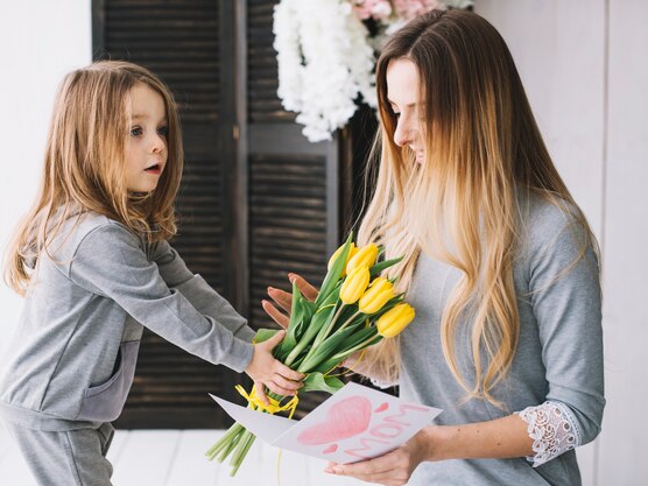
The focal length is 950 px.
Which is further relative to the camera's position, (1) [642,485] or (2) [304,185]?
(2) [304,185]

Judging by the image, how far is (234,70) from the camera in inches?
146

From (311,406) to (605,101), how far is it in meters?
1.53

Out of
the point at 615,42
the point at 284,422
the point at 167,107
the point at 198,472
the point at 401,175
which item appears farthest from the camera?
the point at 198,472

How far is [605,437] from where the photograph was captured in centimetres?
300

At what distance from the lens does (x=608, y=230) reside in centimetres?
291

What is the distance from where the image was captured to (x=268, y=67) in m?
3.57

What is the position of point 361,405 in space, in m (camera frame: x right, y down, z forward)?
(0.05, 0.21, 1.23)

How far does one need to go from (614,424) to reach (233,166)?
1739 mm

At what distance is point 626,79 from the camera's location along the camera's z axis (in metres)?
2.82

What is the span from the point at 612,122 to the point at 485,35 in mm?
1560

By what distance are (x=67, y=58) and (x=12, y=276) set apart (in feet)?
6.88

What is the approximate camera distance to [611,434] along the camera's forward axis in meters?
2.98

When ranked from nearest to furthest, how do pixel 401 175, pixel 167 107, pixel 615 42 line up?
1. pixel 401 175
2. pixel 167 107
3. pixel 615 42

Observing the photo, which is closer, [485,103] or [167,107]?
[485,103]

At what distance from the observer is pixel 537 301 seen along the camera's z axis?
1416 millimetres

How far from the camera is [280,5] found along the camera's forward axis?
3.36m

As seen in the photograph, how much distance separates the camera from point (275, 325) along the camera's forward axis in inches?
143

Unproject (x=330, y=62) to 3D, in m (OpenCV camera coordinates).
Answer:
(0.02, -0.60, 3.16)

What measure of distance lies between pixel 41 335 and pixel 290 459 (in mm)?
1846

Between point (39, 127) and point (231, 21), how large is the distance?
0.96m

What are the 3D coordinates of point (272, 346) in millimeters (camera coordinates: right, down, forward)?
(-93, 186, 1702)

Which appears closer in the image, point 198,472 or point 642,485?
point 642,485
